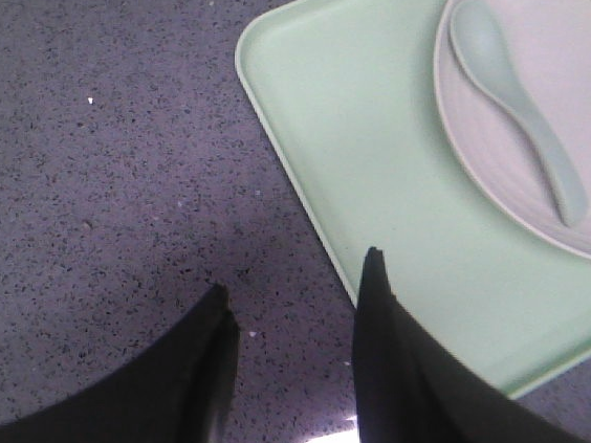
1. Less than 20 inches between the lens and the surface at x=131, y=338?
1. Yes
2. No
1
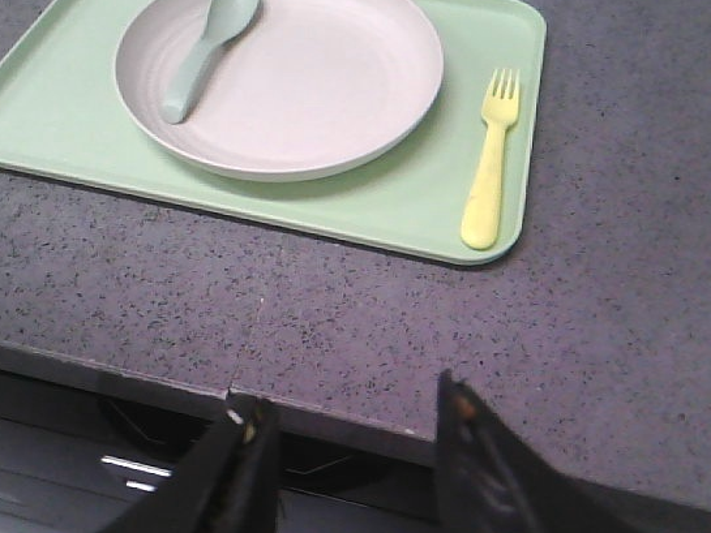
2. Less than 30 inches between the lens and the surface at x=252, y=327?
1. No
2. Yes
2
